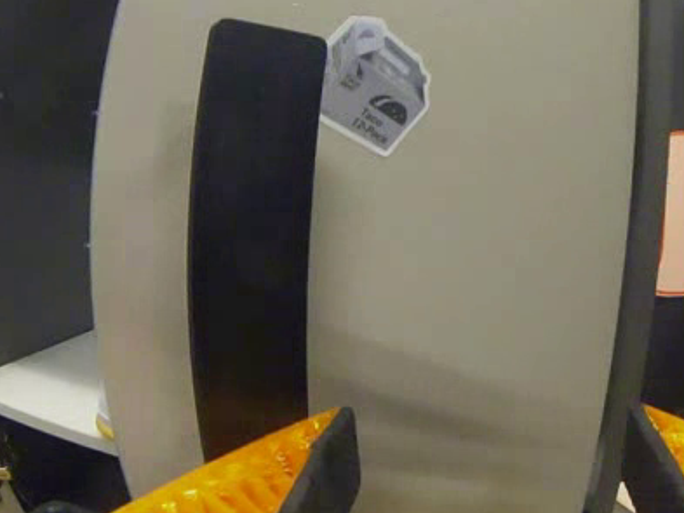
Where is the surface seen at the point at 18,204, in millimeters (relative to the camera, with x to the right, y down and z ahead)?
(-313, -41, 465)

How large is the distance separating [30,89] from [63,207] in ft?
0.48

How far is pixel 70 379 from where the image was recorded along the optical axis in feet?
1.49

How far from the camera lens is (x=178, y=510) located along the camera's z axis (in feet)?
0.34

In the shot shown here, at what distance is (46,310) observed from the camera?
529 mm

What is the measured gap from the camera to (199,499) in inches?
4.31

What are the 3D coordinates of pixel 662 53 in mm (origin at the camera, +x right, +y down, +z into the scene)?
(171, -125, 248)

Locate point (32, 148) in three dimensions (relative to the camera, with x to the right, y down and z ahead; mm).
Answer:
(-307, -100, 472)

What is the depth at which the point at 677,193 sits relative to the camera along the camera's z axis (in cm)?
79.8

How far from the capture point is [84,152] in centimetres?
56.1

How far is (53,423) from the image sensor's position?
0.37 metres

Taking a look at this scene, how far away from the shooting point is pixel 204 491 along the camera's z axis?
0.373 ft

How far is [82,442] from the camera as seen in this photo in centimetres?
36.6
